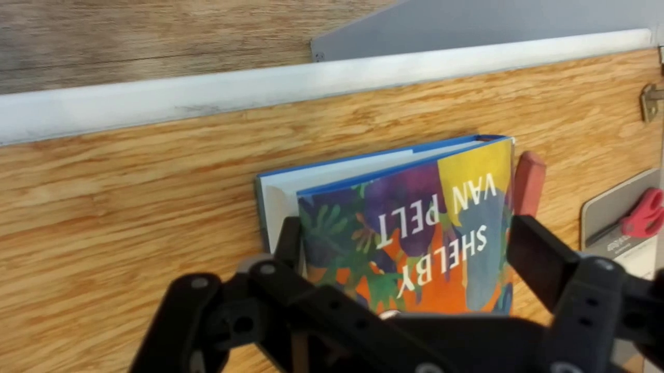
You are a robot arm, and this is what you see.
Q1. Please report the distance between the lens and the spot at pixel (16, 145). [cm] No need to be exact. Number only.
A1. 14

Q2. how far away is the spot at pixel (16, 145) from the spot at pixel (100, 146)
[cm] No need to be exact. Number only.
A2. 3

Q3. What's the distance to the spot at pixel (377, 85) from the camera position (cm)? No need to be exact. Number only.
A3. 22

